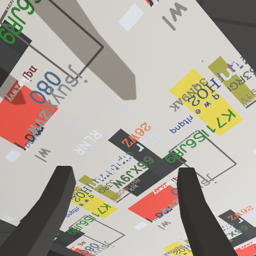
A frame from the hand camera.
the sheet of paper near (112, 124) lateral offset from jaws:
10 mm to the left.
the sheet of paper near (112, 124) offset from the gripper tips along pointing direction:
32 mm.
